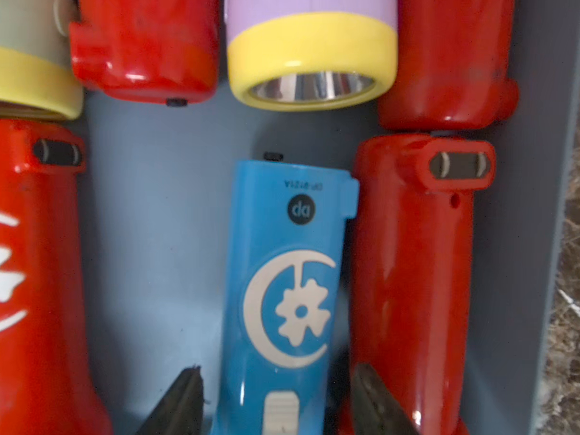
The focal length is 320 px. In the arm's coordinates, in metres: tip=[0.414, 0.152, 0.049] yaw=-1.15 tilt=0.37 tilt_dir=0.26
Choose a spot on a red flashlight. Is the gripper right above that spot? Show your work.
Red flashlight: pixel (144, 39)
Spot straight below the gripper: (276, 385)
Gap right in the image ≈ -0.033 m
Gap up in the image ≈ 0.088 m
Image right, in the arm's axes = (cos(yaw), sin(yaw)) = (cos(-1.15), sin(-1.15)) = (0.408, -0.913)
Image up, in the arm's axes = (-sin(yaw), cos(yaw)) = (0.913, 0.408)
Move = gap right × image right + gap up × image up = -0.033 × (0.408, -0.913) + 0.088 × (0.913, 0.408) = (0.067, 0.066) m
New position = tip + move = (0.414, 0.152) + (0.067, 0.066) = (0.481, 0.218) m
Distance to move = √(0.067² + 0.066²) = 0.094 m
Lined up (within 0.02 m)? 0.094 ≥ 0.02, so no
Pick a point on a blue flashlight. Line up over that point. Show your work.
Blue flashlight: pixel (294, 204)
Spot straight below the gripper: (276, 385)
Gap right in the image ≈ 0.005 m
Gap up in the image ≈ 0.049 m
Image right, in the arm's axes = (cos(yaw), sin(yaw)) = (cos(-1.15), sin(-1.15)) = (0.408, -0.913)
Image up, in the arm's axes = (-sin(yaw), cos(yaw)) = (0.913, 0.408)
Move = gap right × image right + gap up × image up = 0.005 × (0.408, -0.913) + 0.049 × (0.913, 0.408) = (0.047, 0.015) m
New position = tip + move = (0.414, 0.152) + (0.047, 0.015) = (0.461, 0.167) m
Distance to move = √(0.047² + 0.015²) = 0.049 m
Lined up before the move (within 0.02 m)? 0.049 ≥ 0.02, so no
